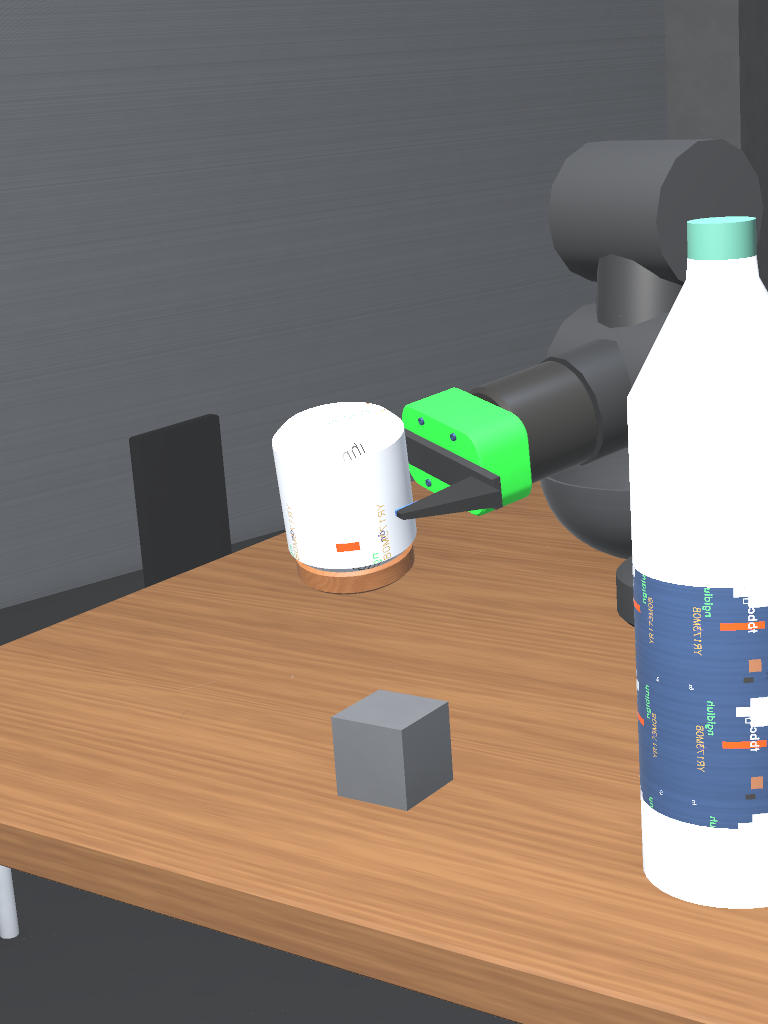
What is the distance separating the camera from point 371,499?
3.208ft

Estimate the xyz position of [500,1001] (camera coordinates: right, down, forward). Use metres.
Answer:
(0.052, 0.219, 0.764)

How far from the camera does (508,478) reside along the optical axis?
1025 millimetres

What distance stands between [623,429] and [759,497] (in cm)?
33.6

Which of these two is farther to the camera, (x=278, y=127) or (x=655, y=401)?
(x=278, y=127)

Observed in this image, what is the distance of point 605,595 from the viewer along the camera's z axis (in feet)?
4.151

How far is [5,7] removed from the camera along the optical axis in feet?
13.081

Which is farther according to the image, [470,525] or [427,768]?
[470,525]

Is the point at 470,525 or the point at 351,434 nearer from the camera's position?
the point at 351,434

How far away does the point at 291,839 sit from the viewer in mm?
896

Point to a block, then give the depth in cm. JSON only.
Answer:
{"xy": [392, 749], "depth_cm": 91.5}

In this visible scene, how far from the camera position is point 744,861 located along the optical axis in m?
0.784

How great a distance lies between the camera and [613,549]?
133.0cm

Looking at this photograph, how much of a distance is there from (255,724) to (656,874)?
1.067ft

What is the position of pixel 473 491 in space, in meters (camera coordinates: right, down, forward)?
(0.052, -0.012, 0.993)

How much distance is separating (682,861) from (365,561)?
0.281m

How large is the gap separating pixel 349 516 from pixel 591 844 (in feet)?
0.775

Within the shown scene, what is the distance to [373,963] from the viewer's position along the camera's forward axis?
80.5 cm
